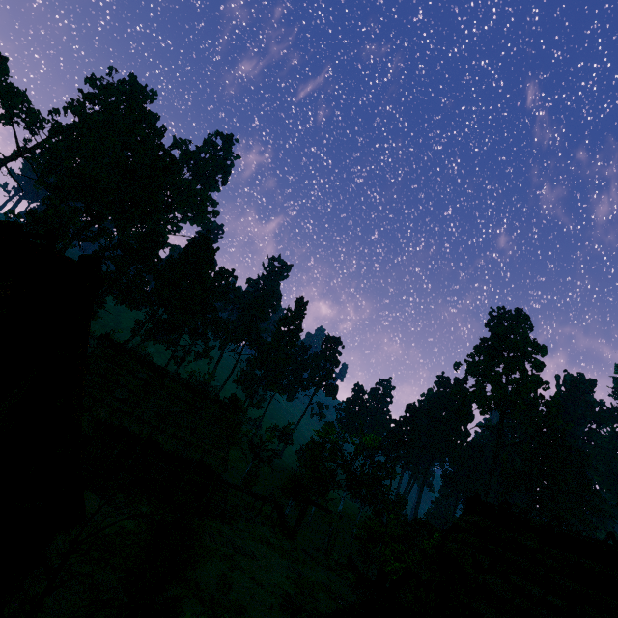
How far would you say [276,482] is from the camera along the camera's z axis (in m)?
51.7

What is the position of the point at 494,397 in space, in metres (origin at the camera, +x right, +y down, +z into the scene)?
(36.90, 17.54, 61.34)

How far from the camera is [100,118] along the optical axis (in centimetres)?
5469

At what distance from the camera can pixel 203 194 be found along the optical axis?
199 ft

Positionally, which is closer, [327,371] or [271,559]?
[271,559]

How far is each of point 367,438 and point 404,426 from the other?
28.8m

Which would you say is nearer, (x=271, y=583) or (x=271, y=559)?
(x=271, y=583)

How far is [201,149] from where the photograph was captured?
71438 mm

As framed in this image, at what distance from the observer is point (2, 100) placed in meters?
51.2

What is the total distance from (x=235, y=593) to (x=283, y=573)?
606 cm

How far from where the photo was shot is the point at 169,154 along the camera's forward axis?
4906 centimetres

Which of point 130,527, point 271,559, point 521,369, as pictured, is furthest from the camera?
point 521,369

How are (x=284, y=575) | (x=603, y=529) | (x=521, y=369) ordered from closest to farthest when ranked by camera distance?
(x=284, y=575) < (x=521, y=369) < (x=603, y=529)

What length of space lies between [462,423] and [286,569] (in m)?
59.3

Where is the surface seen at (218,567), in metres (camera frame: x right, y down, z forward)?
(-4.52, 12.93, 15.47)

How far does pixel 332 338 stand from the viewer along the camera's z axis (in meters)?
76.9

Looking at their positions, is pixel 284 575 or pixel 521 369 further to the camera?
pixel 521 369

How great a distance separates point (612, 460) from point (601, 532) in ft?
55.6

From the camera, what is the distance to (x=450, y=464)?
213 ft

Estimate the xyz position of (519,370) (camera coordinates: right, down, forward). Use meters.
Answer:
(41.40, 12.03, 60.62)

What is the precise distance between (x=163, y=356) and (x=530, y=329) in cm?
8875

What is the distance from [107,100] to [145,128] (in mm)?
7652

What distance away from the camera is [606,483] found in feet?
238
